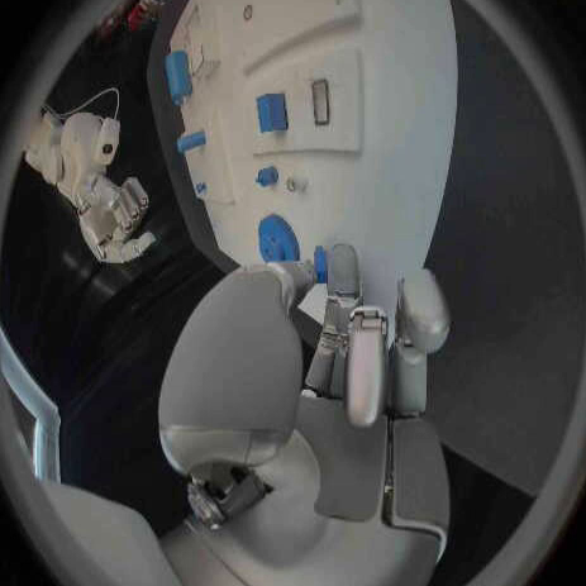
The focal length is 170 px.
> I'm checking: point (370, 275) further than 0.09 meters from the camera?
Yes
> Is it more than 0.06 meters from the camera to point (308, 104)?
Yes
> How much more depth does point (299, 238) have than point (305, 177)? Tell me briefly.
With point (305, 177) set to zero depth, point (299, 238) sits at 0.045 meters.
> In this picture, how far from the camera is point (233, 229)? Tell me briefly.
From the lens, point (233, 229) is about 0.284 meters away.
